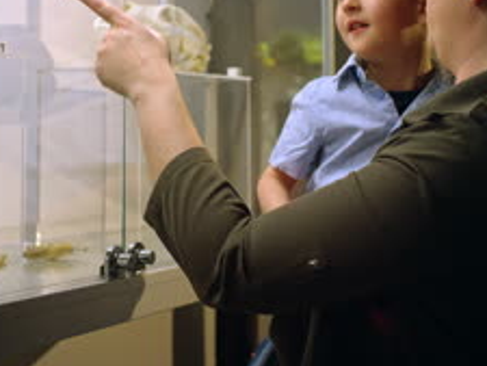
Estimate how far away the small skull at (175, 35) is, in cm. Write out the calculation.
Edge pixels: (148, 4), (206, 72)
Actual size ≈ 20.1 cm
Size in pixels = √((206 - 148)² + (72 - 4)²) = 89 px
Focal length ≈ 830 px
Distance from the camera = focal length · actual size / size in pixels = 830 · 20.1 / 89 = 187.4 cm
